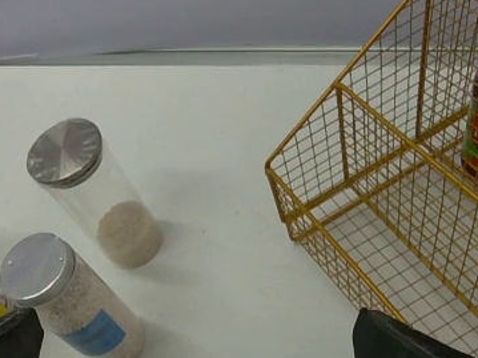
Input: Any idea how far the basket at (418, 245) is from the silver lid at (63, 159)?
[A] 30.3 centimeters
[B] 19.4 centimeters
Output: A
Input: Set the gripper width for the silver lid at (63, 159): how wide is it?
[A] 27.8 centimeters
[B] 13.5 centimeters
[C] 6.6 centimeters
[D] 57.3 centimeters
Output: C
